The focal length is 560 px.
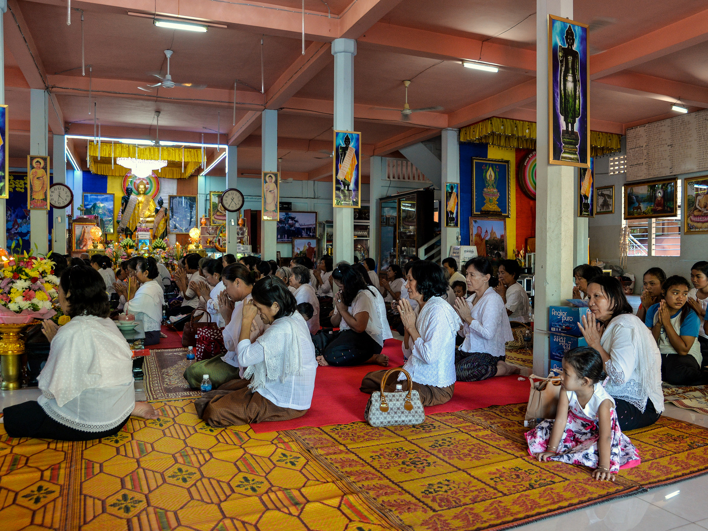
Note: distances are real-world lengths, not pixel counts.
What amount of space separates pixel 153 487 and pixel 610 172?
554 inches

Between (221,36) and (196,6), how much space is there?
1.05 metres

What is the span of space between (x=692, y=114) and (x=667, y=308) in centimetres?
923

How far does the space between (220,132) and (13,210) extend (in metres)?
9.49

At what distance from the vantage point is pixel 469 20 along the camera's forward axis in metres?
7.86

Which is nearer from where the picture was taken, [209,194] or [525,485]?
[525,485]

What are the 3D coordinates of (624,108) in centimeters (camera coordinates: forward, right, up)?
(1192, 579, 336)

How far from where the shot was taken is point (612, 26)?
790 cm

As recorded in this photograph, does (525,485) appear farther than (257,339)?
No

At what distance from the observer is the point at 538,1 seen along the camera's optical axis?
16.2 ft

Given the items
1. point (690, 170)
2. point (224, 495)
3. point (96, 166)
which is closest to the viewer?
point (224, 495)

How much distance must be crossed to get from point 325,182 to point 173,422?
63.3 ft

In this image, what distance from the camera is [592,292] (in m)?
3.54

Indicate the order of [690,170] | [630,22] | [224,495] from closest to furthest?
1. [224,495]
2. [630,22]
3. [690,170]

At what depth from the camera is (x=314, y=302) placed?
6.07m

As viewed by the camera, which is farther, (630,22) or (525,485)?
(630,22)

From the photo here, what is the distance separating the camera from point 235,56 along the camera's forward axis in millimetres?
9086

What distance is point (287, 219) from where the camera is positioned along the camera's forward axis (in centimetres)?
2184

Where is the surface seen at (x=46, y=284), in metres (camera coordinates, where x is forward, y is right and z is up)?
(4.69, -2.55, -0.16)

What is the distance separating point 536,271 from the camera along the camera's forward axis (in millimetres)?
4948

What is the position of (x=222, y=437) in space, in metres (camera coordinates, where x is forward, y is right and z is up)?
(3.45, -0.80, -1.06)

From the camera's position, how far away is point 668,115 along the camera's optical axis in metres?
12.3

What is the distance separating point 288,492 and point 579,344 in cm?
264
